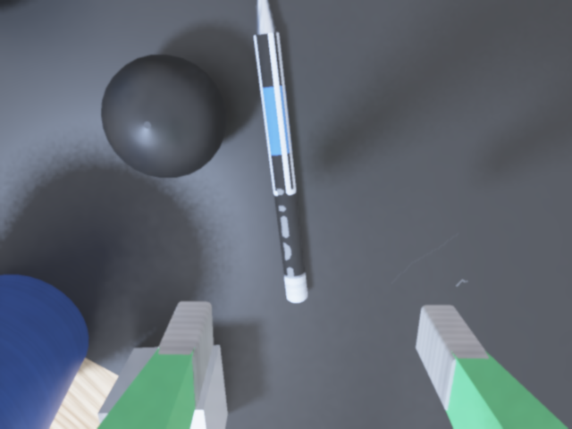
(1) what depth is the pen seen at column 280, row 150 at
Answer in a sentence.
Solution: The pen seen at column 280, row 150 sits about 16.7 centimeters away.
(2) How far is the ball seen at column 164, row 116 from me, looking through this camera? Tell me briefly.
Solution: About 13.1 centimeters.
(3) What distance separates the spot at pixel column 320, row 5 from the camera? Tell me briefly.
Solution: Maybe 16.0 centimeters.
